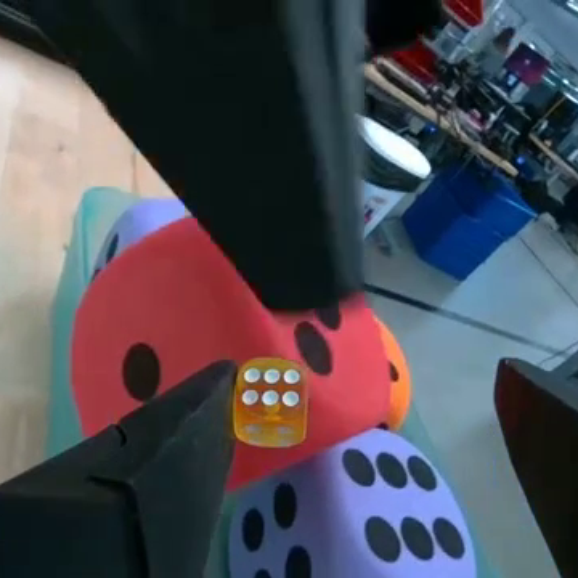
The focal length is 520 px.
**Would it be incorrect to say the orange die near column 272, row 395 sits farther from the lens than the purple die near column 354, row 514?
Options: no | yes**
yes

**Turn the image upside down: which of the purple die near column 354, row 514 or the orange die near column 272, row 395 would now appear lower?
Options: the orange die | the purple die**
the orange die

